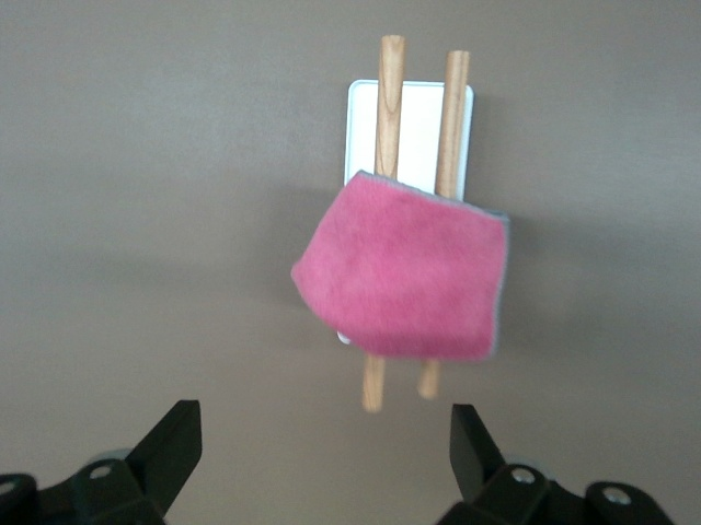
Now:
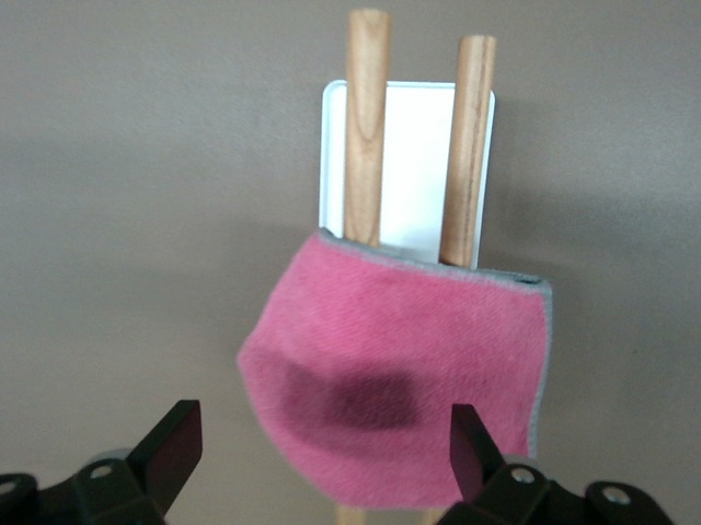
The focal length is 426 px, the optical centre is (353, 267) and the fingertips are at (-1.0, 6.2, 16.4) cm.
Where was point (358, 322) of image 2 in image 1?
[385, 225]
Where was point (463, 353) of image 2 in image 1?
[450, 252]
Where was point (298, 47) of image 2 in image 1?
[330, 55]
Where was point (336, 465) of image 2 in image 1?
[368, 325]
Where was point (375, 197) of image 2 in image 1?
[395, 148]
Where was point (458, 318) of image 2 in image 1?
[446, 229]
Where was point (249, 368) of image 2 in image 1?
[302, 274]
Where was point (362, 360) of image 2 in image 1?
[386, 251]
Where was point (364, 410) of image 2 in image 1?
[388, 286]
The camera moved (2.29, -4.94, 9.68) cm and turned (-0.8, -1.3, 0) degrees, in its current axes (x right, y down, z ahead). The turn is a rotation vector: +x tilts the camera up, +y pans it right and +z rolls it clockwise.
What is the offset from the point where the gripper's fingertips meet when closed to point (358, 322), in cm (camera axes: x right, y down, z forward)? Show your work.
Same point in image 1: (385, 225)
Lens distortion: small
Without the rotation = (385, 225) rotated by (0.8, 1.3, 0) degrees = (395, 219)
Shift in y = 219 − 322 = -103 px
Pixels from centre = 219 − 267 = -48 px
Depth = (focal length × move down − pixels from centre × move ahead) ÷ shift = (426 × (-4.94) − (-48) × 9.68) ÷ (-103) = (-2104.44 − (-464.64)) ÷ (-103) = -1639.8 ÷ (-103) = 15.9 cm
Right of the camera = (x − centre x) × depth ÷ focal length = (358 − 353) × 15.9 ÷ 426 = 0.2 cm
Down from the camera = (y − centre y) × depth ÷ focal length = (322 − 267) × 15.9 ÷ 426 = 2.1 cm
From the fingertips = (right, down, depth) − fingertips = (0.2, 2.1, 15.9) − (-1.0, 6.2, 16.4) = (1.2, -4.1, -0.5) cm
Would the fingertips close on that exact spot? no
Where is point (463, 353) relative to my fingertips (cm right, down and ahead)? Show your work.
Same point in image 1: (450, 252)
Lens distortion: small
Without the rotation = (450, 252) rotated by (0.8, 1.3, 0) degrees = (460, 246)
Shift in y = 246 − 353 = -107 px
Pixels from centre = 246 − 267 = -21 px
Depth = (focal length × move down − pixels from centre × move ahead) ÷ shift = (426 × (-4.94) − (-21) × 9.68) ÷ (-107) = (-2104.44 − (-203.28)) ÷ (-107) = -1901.16 ÷ (-107) = 17.8 cm
Right of the camera = (x − centre x) × depth ÷ focal length = (463 − 353) × 17.8 ÷ 426 = 4.6 cm
Down from the camera = (y − centre y) × depth ÷ focal length = (353 − 267) × 17.8 ÷ 426 = 3.6 cm
From the fingertips = (right, down, depth) − fingertips = (4.6, 3.6, 17.8) − (-1.0, 6.2, 16.4) = (5.6, -2.6, 1.4) cm
Would the fingertips close on that exact spot? no
